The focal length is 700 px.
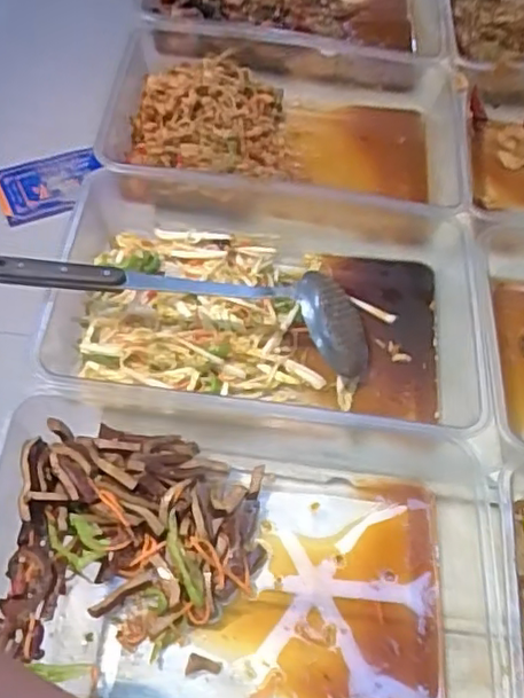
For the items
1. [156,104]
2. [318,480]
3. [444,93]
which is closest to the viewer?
[318,480]

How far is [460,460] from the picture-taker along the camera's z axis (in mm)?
678

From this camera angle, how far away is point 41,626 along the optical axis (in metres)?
0.537

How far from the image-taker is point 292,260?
33.73 inches

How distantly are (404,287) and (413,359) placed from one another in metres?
0.137

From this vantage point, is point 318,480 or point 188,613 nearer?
point 188,613

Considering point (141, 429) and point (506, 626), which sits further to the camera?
point (141, 429)

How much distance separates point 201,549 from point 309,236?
0.459m

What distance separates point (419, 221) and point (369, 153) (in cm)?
19.7

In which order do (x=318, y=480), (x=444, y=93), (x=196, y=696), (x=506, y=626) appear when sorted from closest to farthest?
(x=196, y=696), (x=506, y=626), (x=318, y=480), (x=444, y=93)

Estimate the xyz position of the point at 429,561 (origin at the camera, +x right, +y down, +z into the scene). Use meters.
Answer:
(0.149, 0.190, 0.609)

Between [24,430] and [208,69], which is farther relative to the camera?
[208,69]

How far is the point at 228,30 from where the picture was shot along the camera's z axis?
41.36 inches

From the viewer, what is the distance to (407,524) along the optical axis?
63.3cm

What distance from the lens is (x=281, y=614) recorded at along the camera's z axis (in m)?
0.573

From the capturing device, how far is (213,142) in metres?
0.900

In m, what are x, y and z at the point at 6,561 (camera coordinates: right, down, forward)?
(-0.215, 0.178, 0.553)

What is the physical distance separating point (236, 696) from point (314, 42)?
93.8cm

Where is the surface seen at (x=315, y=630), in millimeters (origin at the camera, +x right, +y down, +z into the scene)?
(47, 242, 570)

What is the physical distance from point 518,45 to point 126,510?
1.047m

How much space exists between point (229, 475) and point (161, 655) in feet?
0.577

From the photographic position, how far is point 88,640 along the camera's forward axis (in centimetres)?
53.6

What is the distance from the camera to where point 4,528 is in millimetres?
556
